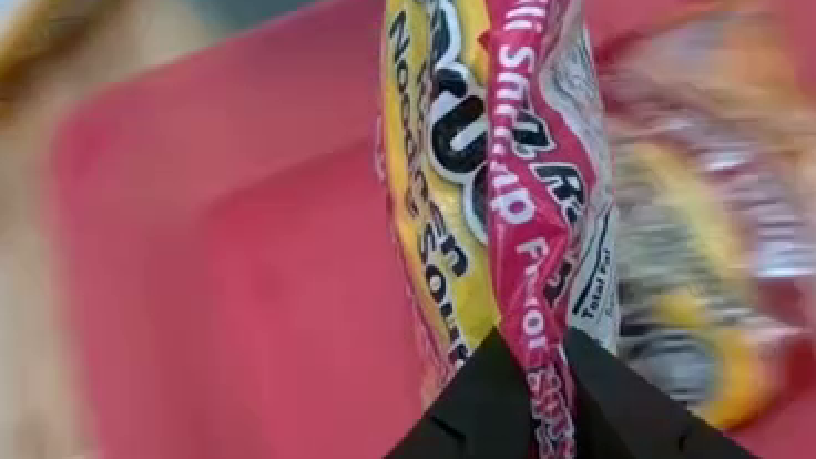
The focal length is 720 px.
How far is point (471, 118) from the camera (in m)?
0.102
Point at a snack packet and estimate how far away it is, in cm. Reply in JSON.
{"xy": [497, 169], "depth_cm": 9.4}
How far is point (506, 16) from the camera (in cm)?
10.1
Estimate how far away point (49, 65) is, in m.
0.305
